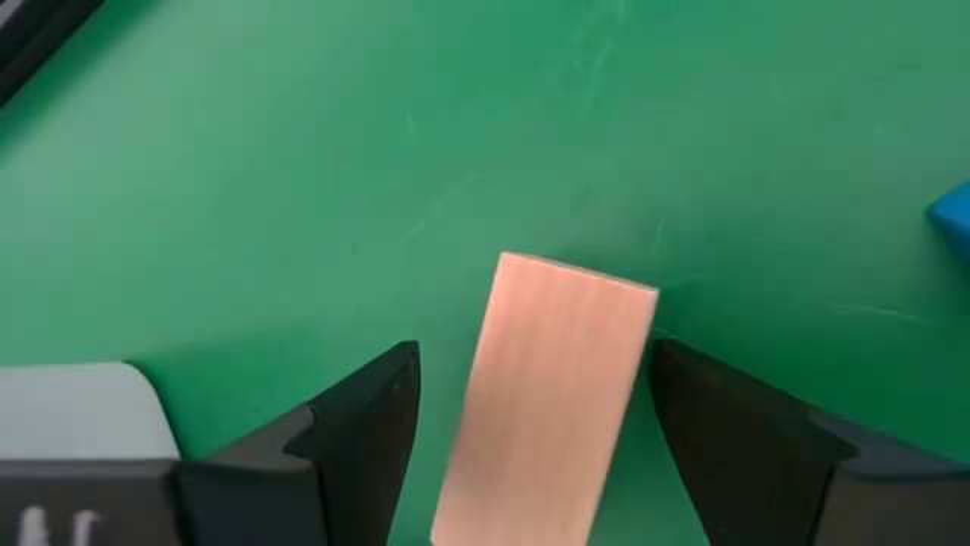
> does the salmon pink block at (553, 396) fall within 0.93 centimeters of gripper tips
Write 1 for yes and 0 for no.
0
